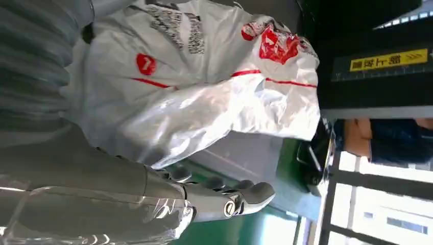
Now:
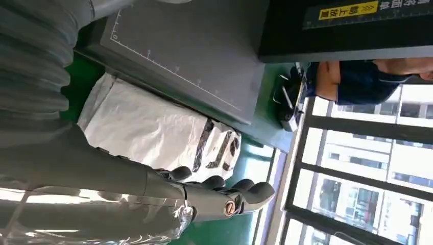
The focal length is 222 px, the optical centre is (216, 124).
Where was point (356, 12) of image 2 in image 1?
[398, 62]
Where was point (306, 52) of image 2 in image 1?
[337, 107]
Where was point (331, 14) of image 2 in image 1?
[365, 64]
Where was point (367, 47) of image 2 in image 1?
[423, 103]
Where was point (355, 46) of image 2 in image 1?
[403, 101]
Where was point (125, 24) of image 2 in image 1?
hidden
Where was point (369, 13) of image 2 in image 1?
[417, 62]
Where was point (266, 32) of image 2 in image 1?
hidden
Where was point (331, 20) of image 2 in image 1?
[366, 71]
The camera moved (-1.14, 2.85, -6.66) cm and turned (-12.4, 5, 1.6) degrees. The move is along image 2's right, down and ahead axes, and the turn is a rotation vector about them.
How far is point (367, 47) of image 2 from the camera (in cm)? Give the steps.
Same point in image 1: (423, 103)
Lens distortion: small
Corrected for the turn = (423, 103) rotated by (12.4, -5, -1.6) degrees = (396, 51)
Disparity in x = 396 - 367 = 29 px
Pixels from centre = 396 - 216 = 180 px
Depth = (focal length * move right - pixels from centre * move ahead) / disparity = (222 * (-1.14) - 180 * (-6.66)) / 29 = (-253.08 - (-1198.8)) / 29 = 945.72 / 29 = 32.6 cm
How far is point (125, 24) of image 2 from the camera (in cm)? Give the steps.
Same point in image 1: hidden, so can't triangulate
Depth by eye ~ 22.6 cm
